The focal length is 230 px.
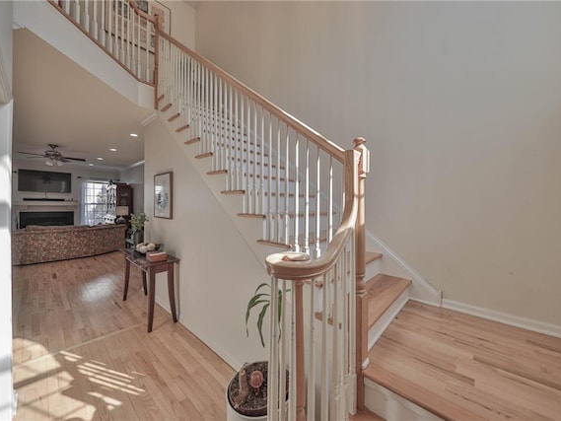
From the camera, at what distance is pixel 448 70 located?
1757 millimetres

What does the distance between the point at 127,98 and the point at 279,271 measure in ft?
10.3

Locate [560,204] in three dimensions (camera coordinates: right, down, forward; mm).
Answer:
(1777, -37, 1374)

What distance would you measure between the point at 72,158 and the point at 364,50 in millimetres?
7508

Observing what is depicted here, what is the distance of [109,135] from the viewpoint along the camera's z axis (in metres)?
4.32

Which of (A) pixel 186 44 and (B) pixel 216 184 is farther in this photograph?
(A) pixel 186 44

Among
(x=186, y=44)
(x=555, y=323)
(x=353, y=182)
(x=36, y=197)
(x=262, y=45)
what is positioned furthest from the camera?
(x=36, y=197)

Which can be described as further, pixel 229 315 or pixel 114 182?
pixel 114 182

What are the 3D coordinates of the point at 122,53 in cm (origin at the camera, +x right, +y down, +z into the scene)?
(-193, -193, 303)

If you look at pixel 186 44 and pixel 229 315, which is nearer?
pixel 229 315

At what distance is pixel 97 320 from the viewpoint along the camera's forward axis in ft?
9.21

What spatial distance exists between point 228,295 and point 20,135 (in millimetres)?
5149

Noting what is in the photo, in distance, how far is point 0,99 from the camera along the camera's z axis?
1.53 metres

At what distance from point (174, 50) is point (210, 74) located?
37.7 inches

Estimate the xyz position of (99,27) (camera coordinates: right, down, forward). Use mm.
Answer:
(-2015, -2052, 2767)

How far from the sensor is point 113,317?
9.43 feet

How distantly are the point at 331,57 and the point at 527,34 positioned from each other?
1.58 m

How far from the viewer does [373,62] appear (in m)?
2.16

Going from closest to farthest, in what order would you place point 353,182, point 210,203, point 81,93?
point 353,182 < point 210,203 < point 81,93

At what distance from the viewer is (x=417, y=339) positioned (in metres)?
1.42

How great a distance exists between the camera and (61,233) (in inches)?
213

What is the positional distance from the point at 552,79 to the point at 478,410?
76.6 inches

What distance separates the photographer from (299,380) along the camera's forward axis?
0.83m
